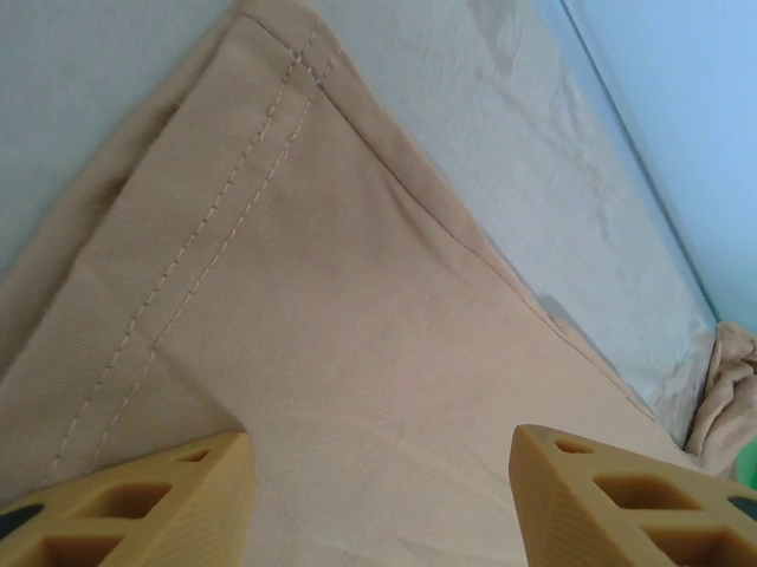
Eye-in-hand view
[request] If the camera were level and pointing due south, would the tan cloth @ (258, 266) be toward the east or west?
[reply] East.
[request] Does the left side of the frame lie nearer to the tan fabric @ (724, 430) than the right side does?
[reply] No.
